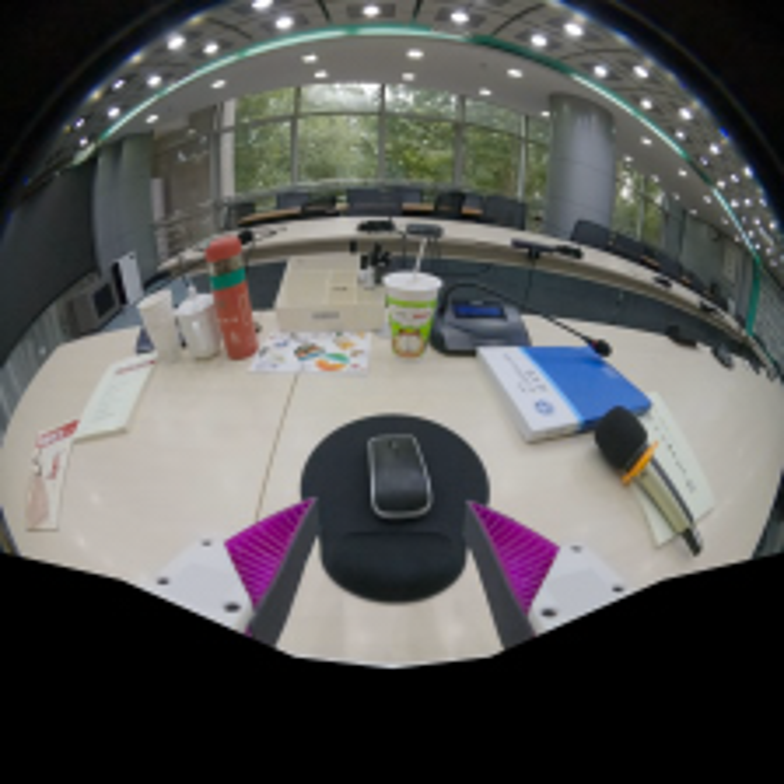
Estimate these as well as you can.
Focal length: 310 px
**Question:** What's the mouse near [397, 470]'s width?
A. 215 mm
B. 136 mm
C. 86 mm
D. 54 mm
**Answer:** D

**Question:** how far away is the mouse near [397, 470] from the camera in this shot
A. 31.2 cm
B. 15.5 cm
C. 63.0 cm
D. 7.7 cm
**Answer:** A

